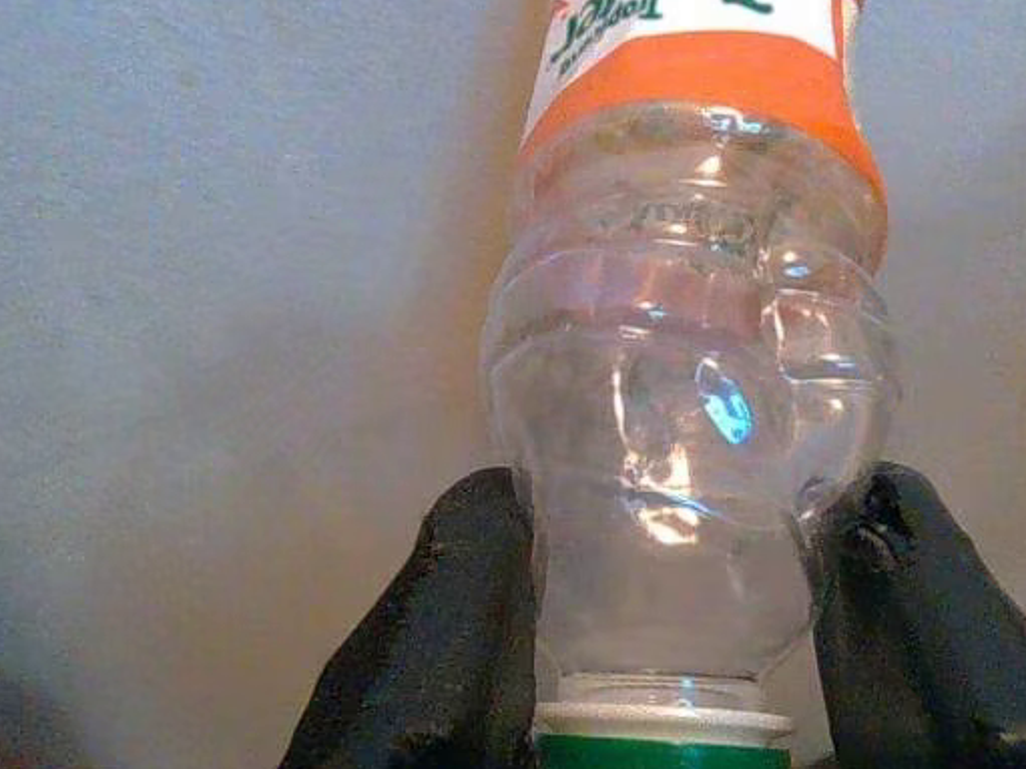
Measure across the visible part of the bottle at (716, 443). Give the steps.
Real size ≈ 4.3 cm
Endpoints: (500, 443), (880, 443)
Size in pixels = 880 − 500 = 380 px
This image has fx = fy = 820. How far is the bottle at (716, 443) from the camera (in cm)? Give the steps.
Distance from the camera = focal length × real size ÷ size in pixels = 820 × 4.3 ÷ 380 = 9.3 cm
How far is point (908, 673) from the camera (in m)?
0.069
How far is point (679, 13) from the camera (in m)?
0.112
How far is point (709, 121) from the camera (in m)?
0.103
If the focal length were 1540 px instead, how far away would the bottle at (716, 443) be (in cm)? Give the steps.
Distance from the camera = focal length × real size ÷ size in pixels = 1540 × 4.3 ÷ 380 = 17.4 cm
